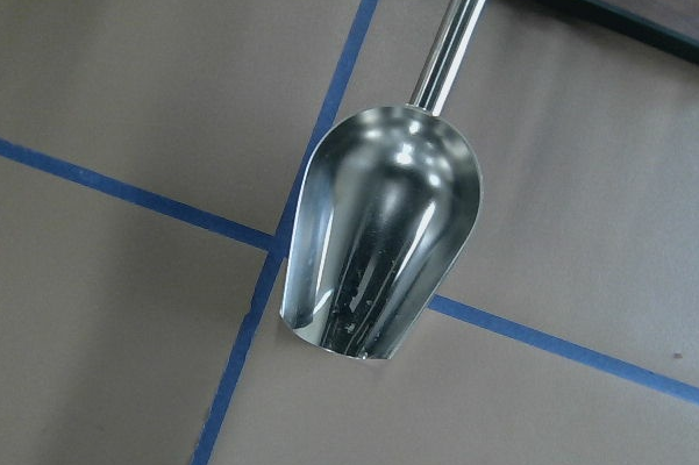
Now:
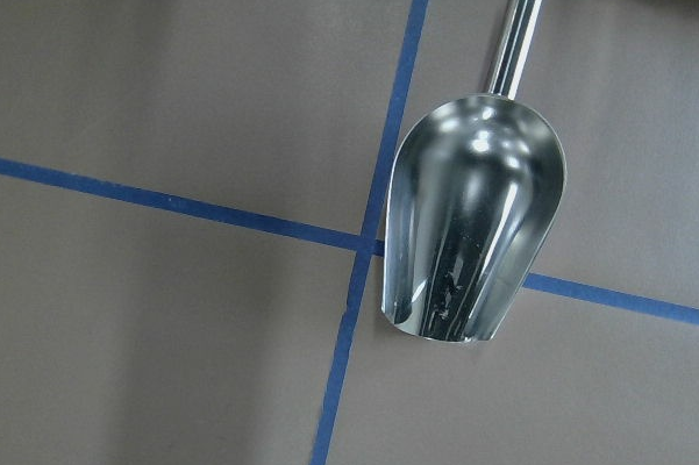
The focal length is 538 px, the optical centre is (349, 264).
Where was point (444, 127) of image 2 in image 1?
[368, 135]
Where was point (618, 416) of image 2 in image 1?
[516, 457]
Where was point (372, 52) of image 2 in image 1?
[312, 52]
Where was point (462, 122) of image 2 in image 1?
[386, 132]
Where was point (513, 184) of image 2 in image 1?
[432, 202]
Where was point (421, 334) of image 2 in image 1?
[321, 344]
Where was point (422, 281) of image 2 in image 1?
[328, 290]
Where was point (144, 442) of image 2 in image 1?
[16, 423]
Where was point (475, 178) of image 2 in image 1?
[394, 191]
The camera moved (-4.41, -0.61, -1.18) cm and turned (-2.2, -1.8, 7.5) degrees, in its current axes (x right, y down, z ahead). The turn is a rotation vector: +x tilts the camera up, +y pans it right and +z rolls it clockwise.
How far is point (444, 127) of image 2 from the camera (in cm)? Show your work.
Same point in image 1: (368, 135)
Lens distortion: small
Corrected for the turn = (368, 135) rotated by (2.2, 1.8, -7.5) degrees = (367, 110)
Parallax in x = 367 - 444 = -77 px
Pixels from centre = 367 - 349 = 18 px
Depth = (focal length * move right - pixels from centre * move ahead) / parallax = (538 * (-4.41) - 18 * (-1.18)) / (-77) = (-2372.58 - (-21.24)) / (-77) = -2351.34 / (-77) = 30.5 cm
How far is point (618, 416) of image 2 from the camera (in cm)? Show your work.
Same point in image 1: (516, 457)
Lens distortion: small
Corrected for the turn = (516, 457) rotated by (2.2, 1.8, -7.5) degrees = (555, 412)
Parallax in x = 555 - 618 = -63 px
Pixels from centre = 555 - 349 = 206 px
Depth = (focal length * move right - pixels from centre * move ahead) / parallax = (538 * (-4.41) - 206 * (-1.18)) / (-63) = (-2372.58 - (-243.08)) / (-63) = -2129.5 / (-63) = 33.8 cm
